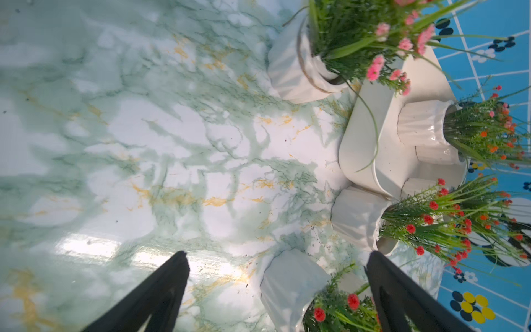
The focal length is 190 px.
(1) Work out how much the end effector should move sideways and vertically to point at the potted gypsophila seen at (345, 39). Roughly is fine. Tell me briefly.
Solution: 6 centimeters right and 10 centimeters up.
(2) Work out how much the end effector should move sideways and vertically to point at the pot seen at (299, 75). Roughly is fine. Tell me briefly.
Solution: 3 centimeters right and 7 centimeters up.
(3) What's the approach distance from the fingertips to the potted gypsophila seen at (345, 39)? Roughly is fine. Tell me briefly.
Solution: Around 12 centimeters forward.
(4) How far does the arm still need to advance before the fingertips are even with the pot seen at (299, 75)? Roughly is fine. Tell me briefly.
Solution: 16 centimeters along the approach axis.
